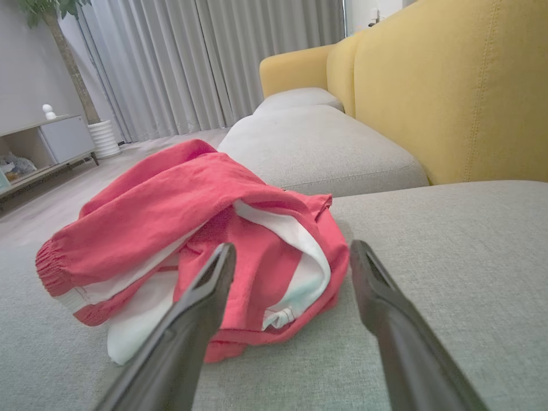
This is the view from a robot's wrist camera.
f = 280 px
The white ribbed planter seen at <104, 138> lies at roughly 3.124 m from the camera.
The distance from the camera to the spot at <521, 246> comes out to 0.245 m.
The spot at <209, 311> sits 0.079 m from the camera.
Depth comparison of the spot at <351, 100> and the spot at <331, 261>: the farther is the spot at <351, 100>.
The spot at <132, 256> has a depth from the camera of 0.191 m.
By my estimate, the spot at <50, 396> is 0.188 m from the camera.
The 3D distance between the white ribbed planter seen at <104, 138> and the spot at <50, 396> comes to 3.472 m.
